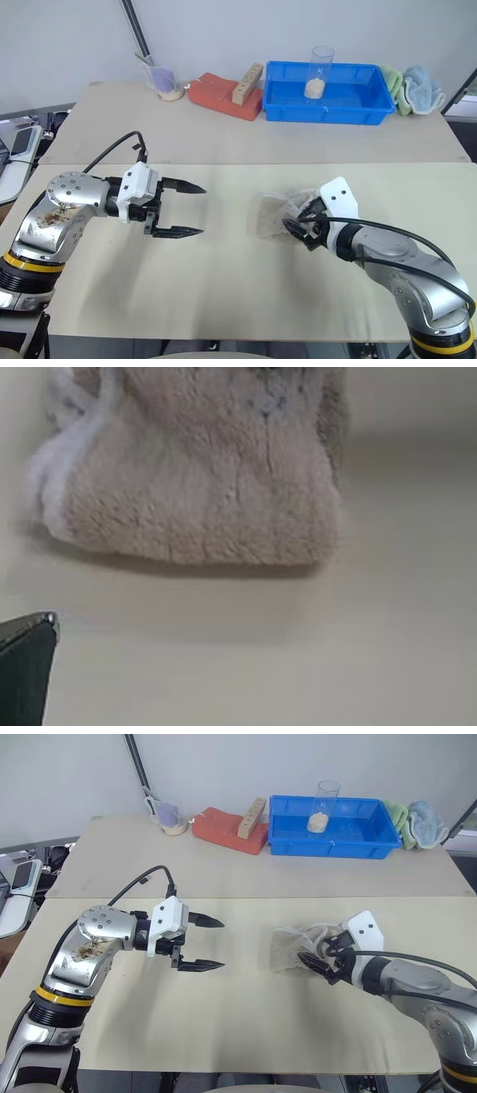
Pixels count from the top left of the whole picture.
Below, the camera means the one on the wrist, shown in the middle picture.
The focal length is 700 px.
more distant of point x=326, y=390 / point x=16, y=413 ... point x=16, y=413
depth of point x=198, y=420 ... 23 centimeters
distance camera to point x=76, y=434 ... 25 centimeters
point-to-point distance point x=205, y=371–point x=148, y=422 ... 3 centimeters
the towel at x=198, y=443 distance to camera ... 23 centimeters
